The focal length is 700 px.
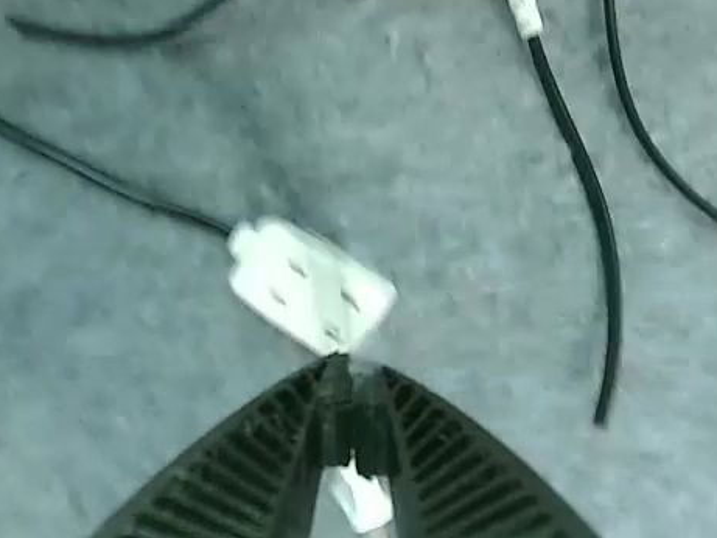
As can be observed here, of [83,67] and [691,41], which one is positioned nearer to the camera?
[691,41]

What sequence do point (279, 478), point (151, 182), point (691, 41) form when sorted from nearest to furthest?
point (279, 478) < point (691, 41) < point (151, 182)

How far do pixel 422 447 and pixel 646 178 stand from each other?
14.9 cm

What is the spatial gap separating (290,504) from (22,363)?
0.661 feet

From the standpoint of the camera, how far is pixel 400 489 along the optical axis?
10.1 cm

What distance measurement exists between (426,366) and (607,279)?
6.6cm

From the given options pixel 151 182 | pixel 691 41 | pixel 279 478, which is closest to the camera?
pixel 279 478

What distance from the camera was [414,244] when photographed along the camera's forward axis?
0.234 metres

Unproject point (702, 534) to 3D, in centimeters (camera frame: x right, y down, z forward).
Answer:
(11.2, 8.7, 22.6)

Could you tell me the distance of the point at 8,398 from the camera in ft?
0.881

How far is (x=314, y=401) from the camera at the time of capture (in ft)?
0.389

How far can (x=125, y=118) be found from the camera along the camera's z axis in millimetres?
250

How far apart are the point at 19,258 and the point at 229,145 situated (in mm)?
88

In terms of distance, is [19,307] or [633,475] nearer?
[633,475]

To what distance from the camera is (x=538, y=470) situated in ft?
0.764

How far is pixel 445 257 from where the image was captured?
0.762 feet

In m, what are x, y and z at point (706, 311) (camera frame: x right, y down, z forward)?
(0.111, 0.014, 0.218)

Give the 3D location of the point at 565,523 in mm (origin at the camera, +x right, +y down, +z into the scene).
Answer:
(26, 32, 87)

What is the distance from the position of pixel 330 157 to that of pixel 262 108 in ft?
0.096

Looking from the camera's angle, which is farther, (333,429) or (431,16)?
(431,16)

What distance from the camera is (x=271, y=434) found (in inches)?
4.27

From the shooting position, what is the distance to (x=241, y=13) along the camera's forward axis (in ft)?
0.783

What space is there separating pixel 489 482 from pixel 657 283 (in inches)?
5.82
